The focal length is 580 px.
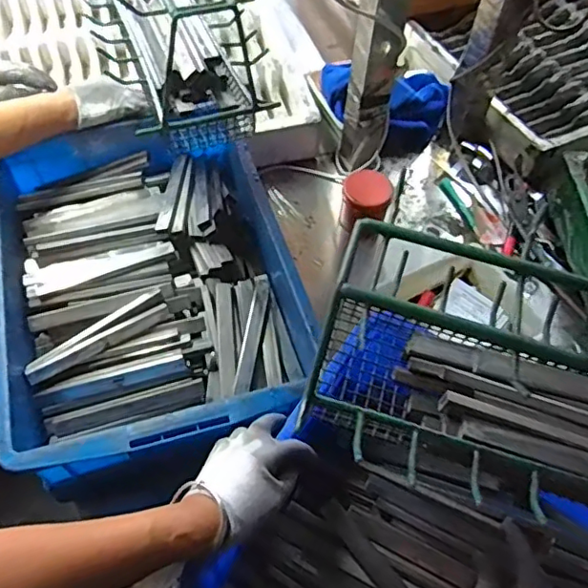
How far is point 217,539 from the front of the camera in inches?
18.35

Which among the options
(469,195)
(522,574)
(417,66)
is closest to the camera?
(522,574)

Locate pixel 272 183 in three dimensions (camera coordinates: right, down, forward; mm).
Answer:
(-37, -191, 999)

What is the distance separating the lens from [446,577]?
57.3cm

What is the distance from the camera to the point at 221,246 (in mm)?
797

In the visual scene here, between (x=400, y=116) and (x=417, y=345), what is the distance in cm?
62.5

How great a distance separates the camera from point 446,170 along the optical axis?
3.427 ft

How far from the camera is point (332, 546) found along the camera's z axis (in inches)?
22.41

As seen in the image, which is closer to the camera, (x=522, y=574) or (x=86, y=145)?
(x=522, y=574)

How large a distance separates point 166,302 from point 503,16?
2.059 feet

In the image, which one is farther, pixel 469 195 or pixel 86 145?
pixel 469 195

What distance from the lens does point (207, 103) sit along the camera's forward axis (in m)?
0.68

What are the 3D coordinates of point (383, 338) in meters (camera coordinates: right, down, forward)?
(0.077, 0.038, 0.502)

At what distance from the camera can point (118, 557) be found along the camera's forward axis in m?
0.43

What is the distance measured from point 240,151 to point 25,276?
33.0 cm

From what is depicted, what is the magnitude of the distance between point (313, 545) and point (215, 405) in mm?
169

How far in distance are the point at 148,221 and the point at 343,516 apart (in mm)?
468

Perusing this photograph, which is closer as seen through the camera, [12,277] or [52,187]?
[12,277]

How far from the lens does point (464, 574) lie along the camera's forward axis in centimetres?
56.7

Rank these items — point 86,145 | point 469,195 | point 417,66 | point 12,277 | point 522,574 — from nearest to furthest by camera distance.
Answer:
point 522,574, point 12,277, point 86,145, point 469,195, point 417,66

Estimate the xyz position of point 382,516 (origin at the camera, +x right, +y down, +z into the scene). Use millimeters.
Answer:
(89, 225, 591)

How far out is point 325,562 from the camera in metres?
0.56

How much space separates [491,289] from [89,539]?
0.65 meters
